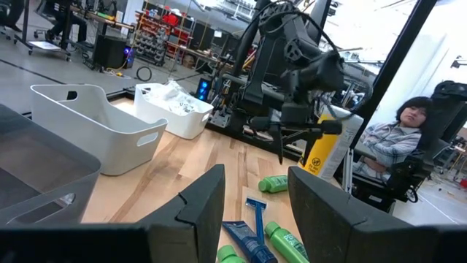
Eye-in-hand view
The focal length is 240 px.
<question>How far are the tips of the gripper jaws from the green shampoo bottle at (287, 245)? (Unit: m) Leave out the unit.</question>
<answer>0.284</answer>
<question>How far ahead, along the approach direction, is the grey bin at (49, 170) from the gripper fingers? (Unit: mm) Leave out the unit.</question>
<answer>168</answer>
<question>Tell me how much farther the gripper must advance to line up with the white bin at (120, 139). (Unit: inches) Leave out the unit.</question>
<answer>9.7</answer>
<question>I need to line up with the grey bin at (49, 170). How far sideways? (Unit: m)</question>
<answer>0.249 to the left</answer>
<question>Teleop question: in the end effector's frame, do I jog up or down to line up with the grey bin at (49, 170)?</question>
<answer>down</answer>
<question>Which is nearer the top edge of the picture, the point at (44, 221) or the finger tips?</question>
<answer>the finger tips</answer>
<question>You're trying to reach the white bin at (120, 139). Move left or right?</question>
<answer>left</answer>
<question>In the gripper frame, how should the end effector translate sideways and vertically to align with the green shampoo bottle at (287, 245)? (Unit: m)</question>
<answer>0.066 to the right; 0.216 down</answer>
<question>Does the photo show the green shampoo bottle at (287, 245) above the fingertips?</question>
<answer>no</answer>
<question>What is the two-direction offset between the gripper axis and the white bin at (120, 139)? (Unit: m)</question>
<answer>0.191 to the left; 0.079 down</answer>
